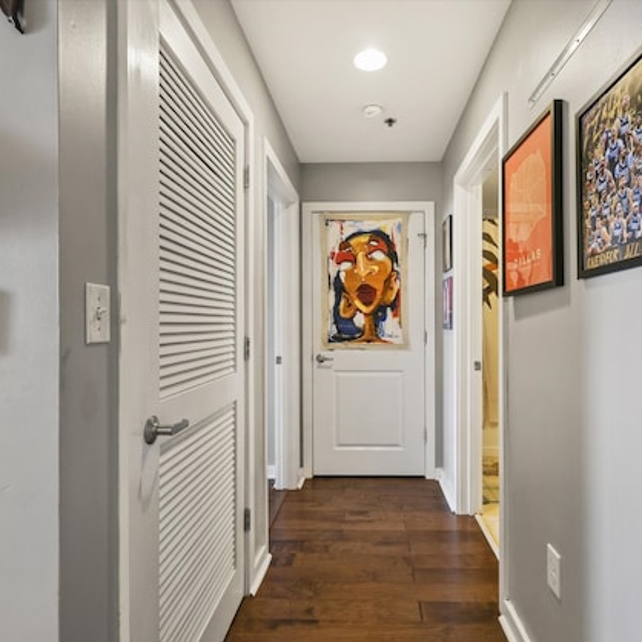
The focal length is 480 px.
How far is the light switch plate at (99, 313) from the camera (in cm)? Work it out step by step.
Opposite edges: (98, 283), (97, 344)
Physical size ≈ 12.0 cm
Size in the image = √((98 - 97)² + (344 - 283)²) = 61 px
Depth = focal length × physical size / size in the image = 480 × 12.0 / 61 = 94.4 cm
